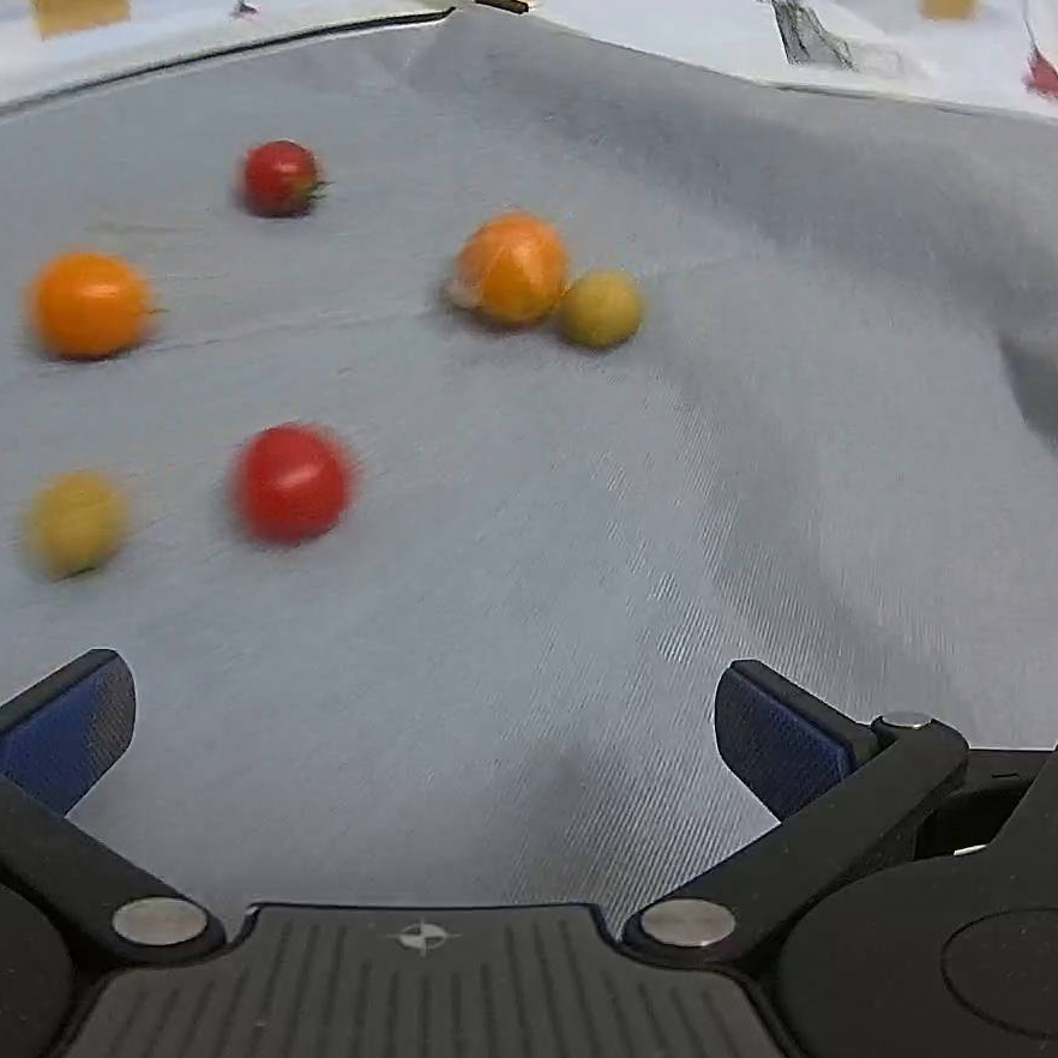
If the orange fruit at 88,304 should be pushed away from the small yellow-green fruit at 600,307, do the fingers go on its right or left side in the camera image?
right

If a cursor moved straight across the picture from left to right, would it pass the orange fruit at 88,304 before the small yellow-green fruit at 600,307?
yes

